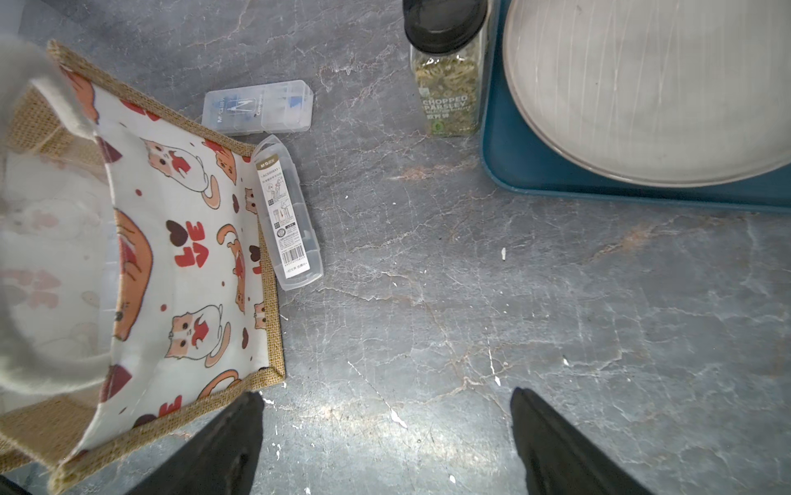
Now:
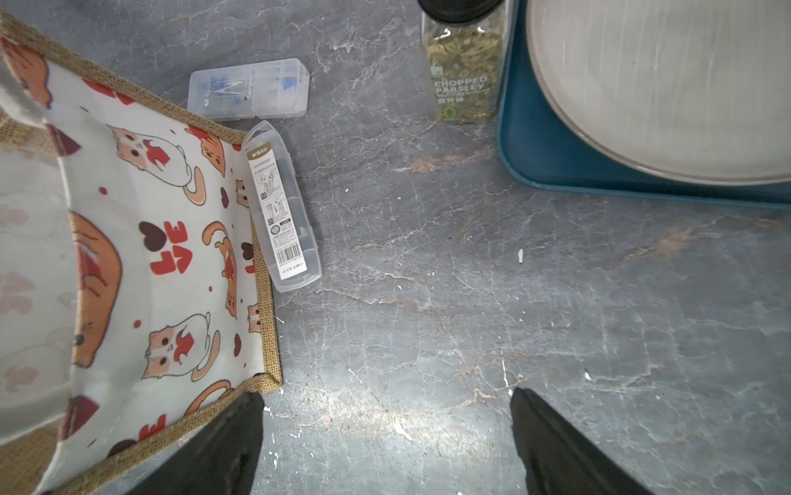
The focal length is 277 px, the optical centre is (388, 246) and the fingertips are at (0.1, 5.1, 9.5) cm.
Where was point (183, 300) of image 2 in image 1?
[201, 291]
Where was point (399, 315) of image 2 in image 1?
[395, 310]
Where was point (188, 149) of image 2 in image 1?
[206, 160]
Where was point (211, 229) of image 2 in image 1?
[224, 231]
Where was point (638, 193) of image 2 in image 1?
[605, 196]
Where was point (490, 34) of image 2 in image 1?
[468, 61]
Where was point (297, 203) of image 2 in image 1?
[301, 208]
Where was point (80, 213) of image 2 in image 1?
[121, 210]
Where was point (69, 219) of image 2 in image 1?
[108, 217]
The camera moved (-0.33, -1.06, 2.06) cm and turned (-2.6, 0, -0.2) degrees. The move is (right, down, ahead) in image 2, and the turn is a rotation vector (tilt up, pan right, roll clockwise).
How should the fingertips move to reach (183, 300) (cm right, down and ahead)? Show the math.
Same point in image 1: (201, 291)
Lens distortion: small
Corrected for the turn = (201, 291) rotated by (2.6, 0, 0.2) degrees = (202, 278)
Disparity in y = 278 - 300 = -22 px
Pixels from centre = 278 - 246 = 32 px
Depth = (focal length * move down - pixels from centre * move ahead) / disparity = (277 * (-1.06) - 32 * 2.06) / (-22) = (-293.62 - 65.92) / (-22) = -359.54 / (-22) = 16.3 cm
Right of the camera: about -12.0 cm
Down from the camera: about 3.0 cm
From the fingertips = (right, down, depth) - fingertips = (-12.0, 3.0, 16.3) - (0.1, 5.1, 9.5) = (-12.1, -2.1, 6.8) cm
Is that point where the fingertips would close? no
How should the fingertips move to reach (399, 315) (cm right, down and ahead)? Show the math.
Same point in image 1: (395, 310)
Lens distortion: small
Corrected for the turn = (395, 310) rotated by (2.6, 0, 0.2) degrees = (395, 297)
Disparity in y = 297 - 315 = -18 px
Pixels from centre = 297 - 246 = 51 px
Depth = (focal length * move down - pixels from centre * move ahead) / disparity = (277 * (-1.06) - 51 * 2.06) / (-18) = (-293.62 - 105.06) / (-18) = -398.68 / (-18) = 22.1 cm
Right of the camera: about 0.9 cm
Down from the camera: about 5.2 cm
From the fingertips = (right, down, depth) - fingertips = (0.9, 5.2, 22.1) - (0.1, 5.1, 9.5) = (0.8, 0.1, 12.6) cm
Is that point where the fingertips would close? no
